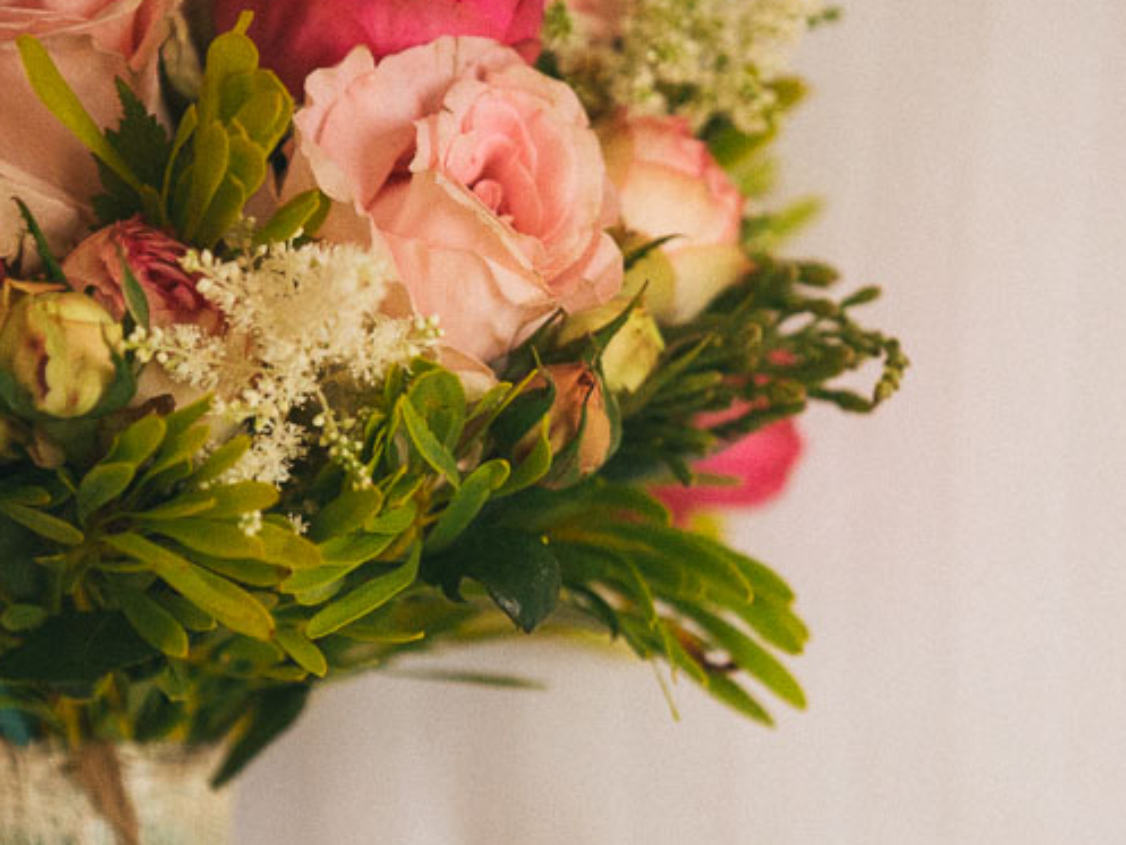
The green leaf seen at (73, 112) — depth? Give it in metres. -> 0.310 m
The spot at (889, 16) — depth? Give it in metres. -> 0.481 m
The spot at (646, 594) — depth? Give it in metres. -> 0.353 m
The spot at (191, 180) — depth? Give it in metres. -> 0.314 m
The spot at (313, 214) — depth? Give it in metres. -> 0.315 m
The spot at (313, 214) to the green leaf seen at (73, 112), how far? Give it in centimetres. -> 4.1 cm
